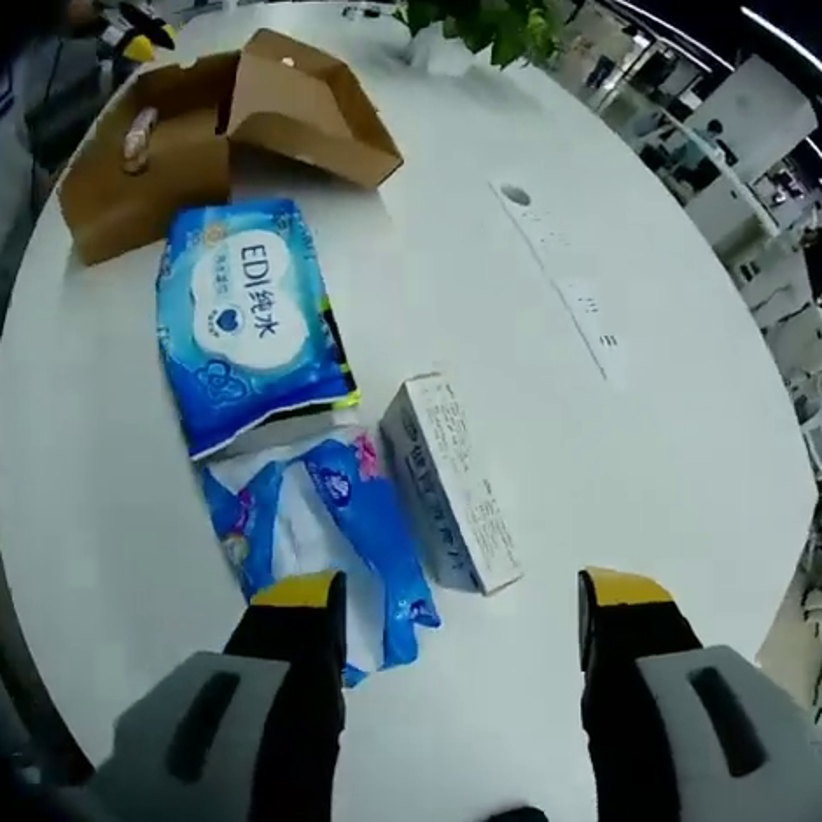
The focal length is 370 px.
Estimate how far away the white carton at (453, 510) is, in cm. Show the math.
Real span ≈ 11.6 cm
Opposite edges: (405, 381), (485, 596)
Span in pixels = √((485 − 405)² + (596 − 381)²) = 229 px
Distance from the camera = focal length × real span / span in pixels = 370 × 11.6 / 229 = 18.7 cm
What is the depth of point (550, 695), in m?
0.21
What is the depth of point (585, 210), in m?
0.45
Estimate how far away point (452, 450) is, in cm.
18.4
